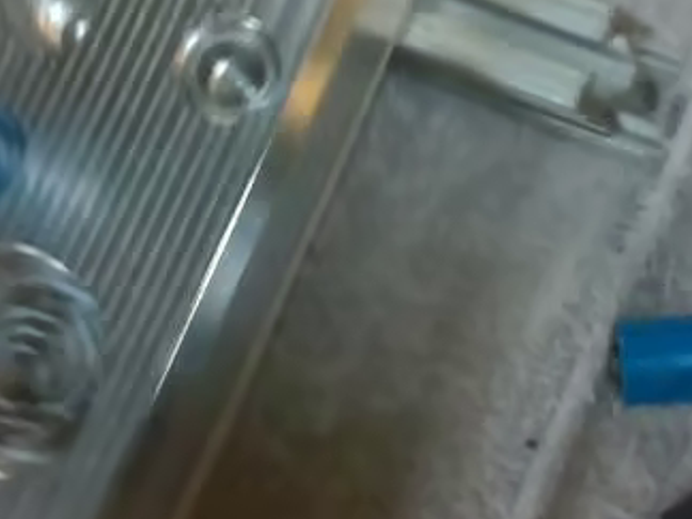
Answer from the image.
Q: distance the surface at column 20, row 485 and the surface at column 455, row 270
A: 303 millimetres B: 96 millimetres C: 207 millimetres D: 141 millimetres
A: B
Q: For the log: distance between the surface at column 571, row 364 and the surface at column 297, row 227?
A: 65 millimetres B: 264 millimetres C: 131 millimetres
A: A
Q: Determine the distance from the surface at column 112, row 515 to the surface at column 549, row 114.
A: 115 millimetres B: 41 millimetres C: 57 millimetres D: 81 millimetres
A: A
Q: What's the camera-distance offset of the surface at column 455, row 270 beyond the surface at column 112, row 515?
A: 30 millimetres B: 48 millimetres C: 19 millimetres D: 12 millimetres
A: B
